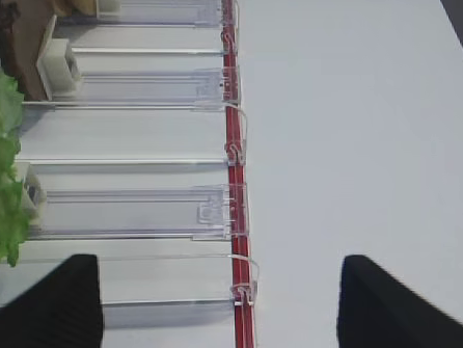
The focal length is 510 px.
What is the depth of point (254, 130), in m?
0.38
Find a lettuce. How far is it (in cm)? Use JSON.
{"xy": [5, 217], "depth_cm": 25.0}
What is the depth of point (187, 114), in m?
0.39
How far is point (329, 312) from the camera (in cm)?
29.7
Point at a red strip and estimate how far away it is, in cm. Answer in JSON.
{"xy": [245, 337], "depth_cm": 28.7}
